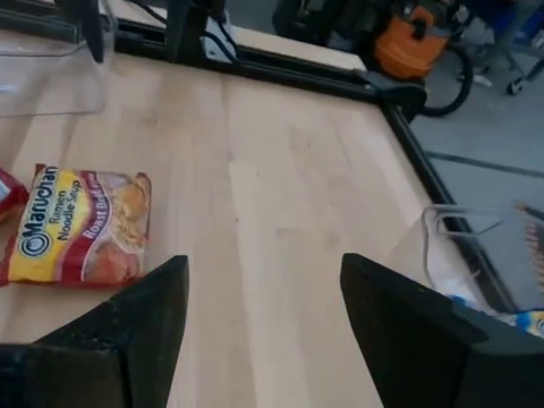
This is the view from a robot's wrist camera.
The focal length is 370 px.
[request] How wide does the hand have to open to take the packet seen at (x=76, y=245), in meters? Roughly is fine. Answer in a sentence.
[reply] To grasp the packet seen at (x=76, y=245), the gripper must open about 0.10m.
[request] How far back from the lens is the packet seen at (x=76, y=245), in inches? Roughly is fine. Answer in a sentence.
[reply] In this image, the depth of the packet seen at (x=76, y=245) is roughly 11in.
